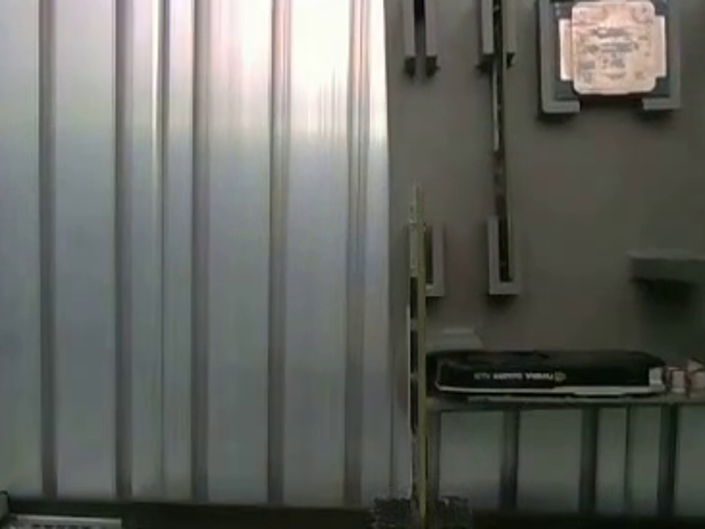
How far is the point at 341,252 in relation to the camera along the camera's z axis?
0.382 metres

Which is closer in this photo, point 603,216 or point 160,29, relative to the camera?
point 603,216

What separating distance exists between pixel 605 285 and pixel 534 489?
0.357 ft

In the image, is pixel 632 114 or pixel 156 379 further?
pixel 156 379

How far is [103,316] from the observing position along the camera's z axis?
39.1cm

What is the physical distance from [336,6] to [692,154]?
0.188 metres

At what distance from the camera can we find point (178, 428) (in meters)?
0.388

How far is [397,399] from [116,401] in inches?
5.68

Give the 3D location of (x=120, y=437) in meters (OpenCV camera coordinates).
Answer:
(-0.119, 0.089, 0.390)

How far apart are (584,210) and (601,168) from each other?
22 mm

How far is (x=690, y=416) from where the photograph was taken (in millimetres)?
371

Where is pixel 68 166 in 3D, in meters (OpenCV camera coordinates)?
(-0.144, -0.050, 0.392)

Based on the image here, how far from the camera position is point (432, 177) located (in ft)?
1.212

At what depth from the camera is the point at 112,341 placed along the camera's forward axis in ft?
1.281

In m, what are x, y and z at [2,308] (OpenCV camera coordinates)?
(-0.180, 0.023, 0.394)

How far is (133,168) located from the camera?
0.390 meters

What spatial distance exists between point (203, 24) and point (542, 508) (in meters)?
0.298

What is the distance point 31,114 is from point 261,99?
0.118 m

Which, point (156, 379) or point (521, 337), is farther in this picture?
point (156, 379)

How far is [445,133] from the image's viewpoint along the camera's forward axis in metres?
0.369

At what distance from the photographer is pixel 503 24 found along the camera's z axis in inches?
13.77
